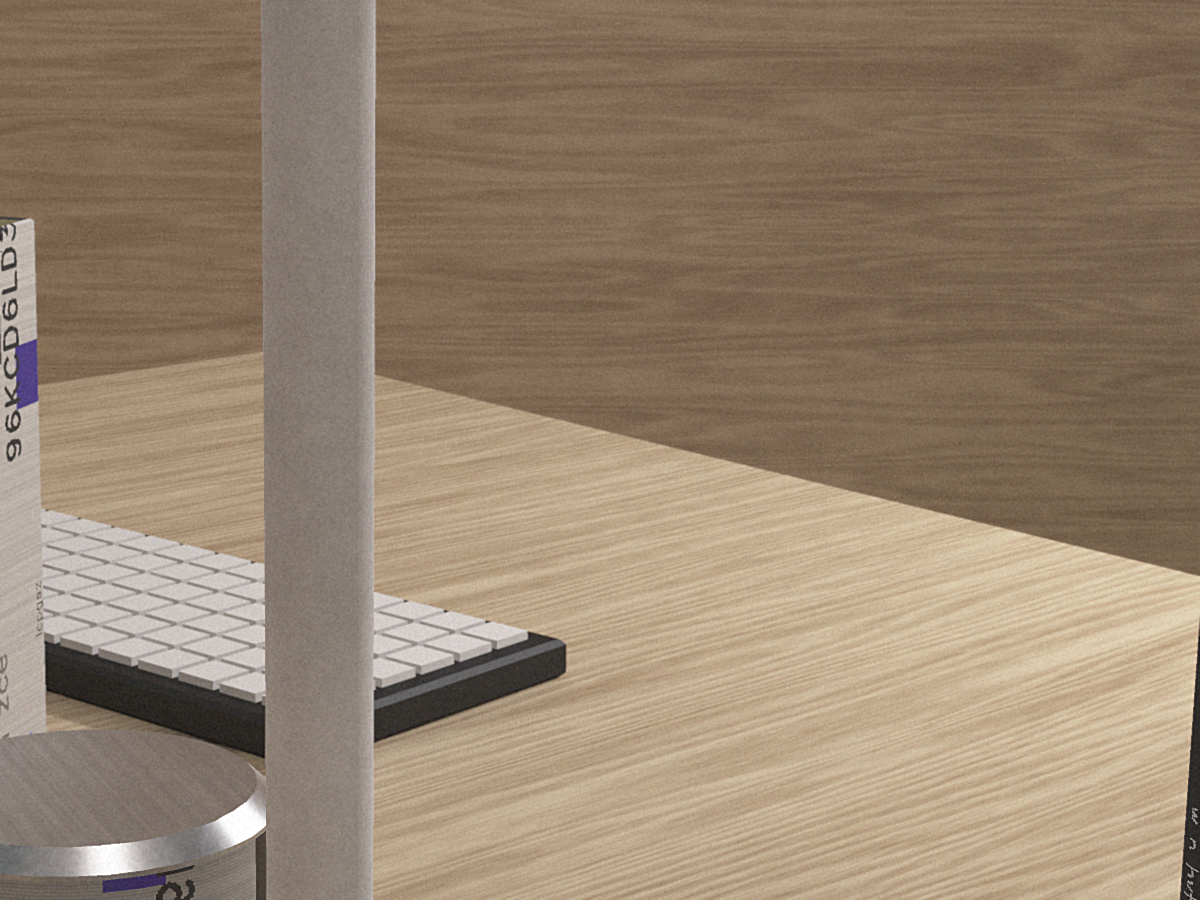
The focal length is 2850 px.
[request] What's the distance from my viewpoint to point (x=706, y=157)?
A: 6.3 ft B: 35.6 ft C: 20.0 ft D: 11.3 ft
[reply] D
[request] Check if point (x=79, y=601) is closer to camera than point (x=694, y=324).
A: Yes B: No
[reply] A
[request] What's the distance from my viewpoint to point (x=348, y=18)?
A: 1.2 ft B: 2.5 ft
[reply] A
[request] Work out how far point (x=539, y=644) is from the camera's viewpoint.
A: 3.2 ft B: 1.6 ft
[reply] A
